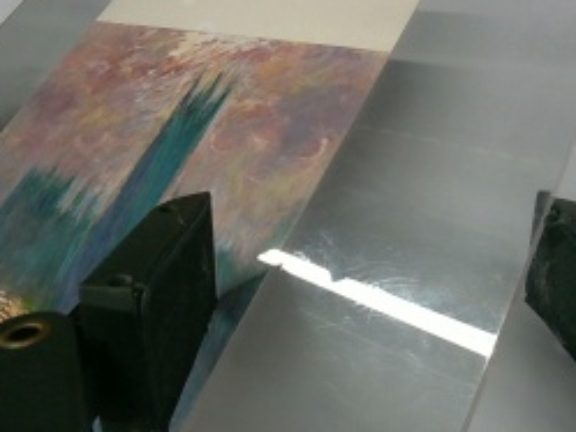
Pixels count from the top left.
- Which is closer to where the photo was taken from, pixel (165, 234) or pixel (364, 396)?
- Pixel (165, 234).
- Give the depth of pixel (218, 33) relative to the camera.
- ~15.7 cm.
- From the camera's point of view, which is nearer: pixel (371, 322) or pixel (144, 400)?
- Pixel (144, 400).
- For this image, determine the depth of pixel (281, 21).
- ~14.6 cm.
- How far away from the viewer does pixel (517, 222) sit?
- ~10.3 cm.
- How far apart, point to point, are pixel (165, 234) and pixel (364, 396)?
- ~5.2 cm.
